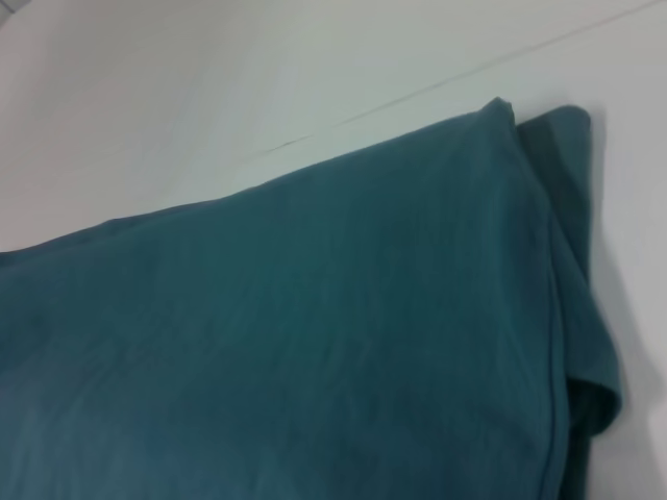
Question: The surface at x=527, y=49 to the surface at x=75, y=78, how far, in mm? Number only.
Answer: 578

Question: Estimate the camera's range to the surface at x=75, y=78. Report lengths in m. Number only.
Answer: 0.750

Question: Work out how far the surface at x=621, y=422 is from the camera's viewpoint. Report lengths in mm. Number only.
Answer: 230

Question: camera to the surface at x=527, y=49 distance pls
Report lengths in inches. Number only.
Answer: 14.2

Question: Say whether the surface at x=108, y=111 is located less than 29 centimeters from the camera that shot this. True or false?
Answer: false

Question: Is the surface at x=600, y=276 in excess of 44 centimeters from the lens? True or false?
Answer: false

